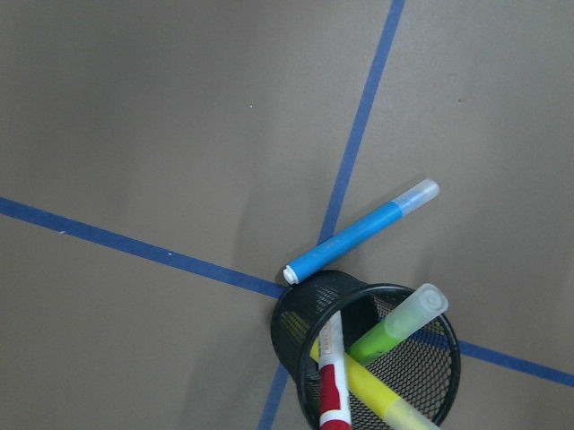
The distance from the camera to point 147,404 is 28.1 cm.
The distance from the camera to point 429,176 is 32.8 cm.
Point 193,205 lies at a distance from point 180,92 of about 7.9 cm.
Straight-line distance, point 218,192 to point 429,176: 16.4 cm.
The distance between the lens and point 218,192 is 29.3 cm.
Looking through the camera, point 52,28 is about 27.3 cm away.
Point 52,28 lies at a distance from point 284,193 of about 18.9 cm.
